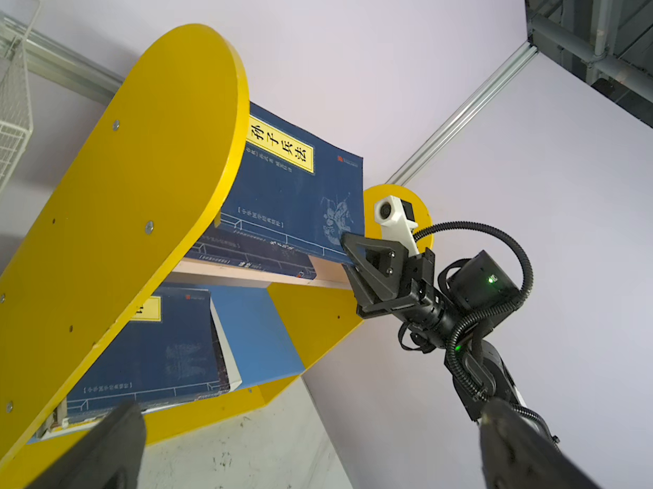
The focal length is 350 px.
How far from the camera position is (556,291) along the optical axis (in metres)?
0.760

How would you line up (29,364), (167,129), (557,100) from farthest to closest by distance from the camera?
(557,100)
(29,364)
(167,129)

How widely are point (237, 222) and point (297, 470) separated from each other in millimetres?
668

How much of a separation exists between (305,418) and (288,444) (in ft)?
0.318

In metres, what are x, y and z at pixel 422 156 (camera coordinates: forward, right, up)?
(0.926, 0.248, 0.218)

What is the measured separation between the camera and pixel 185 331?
0.477 m

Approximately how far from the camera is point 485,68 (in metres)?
0.813

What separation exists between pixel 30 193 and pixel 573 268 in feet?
3.161

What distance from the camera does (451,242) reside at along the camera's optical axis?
2.923 feet

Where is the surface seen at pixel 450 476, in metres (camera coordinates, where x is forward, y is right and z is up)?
(0.832, 0.274, -0.478)

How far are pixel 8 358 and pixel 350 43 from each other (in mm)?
607

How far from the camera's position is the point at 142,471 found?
1.836 feet

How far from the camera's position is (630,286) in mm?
697

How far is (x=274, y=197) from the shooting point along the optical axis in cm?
33.6

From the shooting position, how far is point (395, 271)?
1.313ft

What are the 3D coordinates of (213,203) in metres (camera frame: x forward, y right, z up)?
(0.253, -0.082, 0.028)

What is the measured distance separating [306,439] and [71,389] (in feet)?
2.038

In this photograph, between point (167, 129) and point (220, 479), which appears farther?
point (220, 479)

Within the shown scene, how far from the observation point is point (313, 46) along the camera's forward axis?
0.537m

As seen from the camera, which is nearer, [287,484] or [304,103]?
[304,103]

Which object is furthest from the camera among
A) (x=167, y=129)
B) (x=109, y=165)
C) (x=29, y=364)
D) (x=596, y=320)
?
(x=596, y=320)

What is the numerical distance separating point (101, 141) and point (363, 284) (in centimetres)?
31.0
